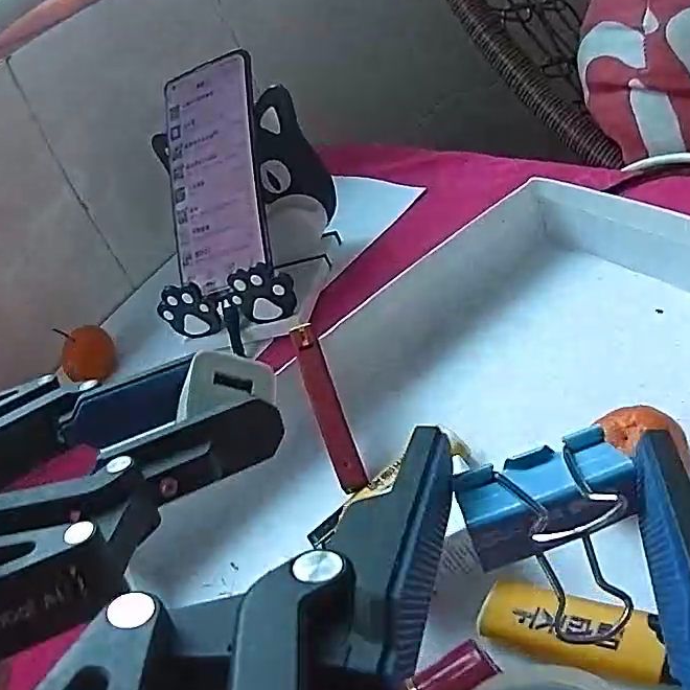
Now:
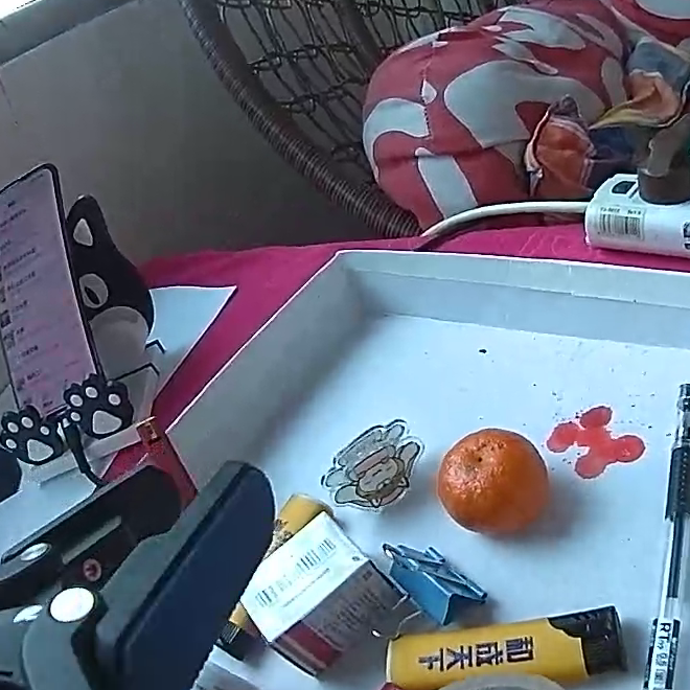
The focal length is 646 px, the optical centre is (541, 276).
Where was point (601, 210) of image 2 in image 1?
out of view
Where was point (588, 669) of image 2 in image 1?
[662, 678]
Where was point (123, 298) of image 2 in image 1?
[305, 186]
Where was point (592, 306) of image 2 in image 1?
out of view
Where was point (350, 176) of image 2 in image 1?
[559, 94]
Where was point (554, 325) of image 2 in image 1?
out of view
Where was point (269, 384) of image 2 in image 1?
[436, 301]
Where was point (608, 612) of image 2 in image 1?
out of view
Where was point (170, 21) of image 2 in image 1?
out of view
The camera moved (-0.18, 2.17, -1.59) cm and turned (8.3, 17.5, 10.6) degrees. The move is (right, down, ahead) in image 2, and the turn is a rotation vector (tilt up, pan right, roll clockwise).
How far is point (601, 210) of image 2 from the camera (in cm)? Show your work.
In image 1: out of view, so can't triangulate
Estimated depth ~ 36.0 cm
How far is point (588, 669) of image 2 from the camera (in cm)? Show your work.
In image 1: (662, 678)
Lens distortion: too large to triangulate
Estimated depth ~ 17.6 cm
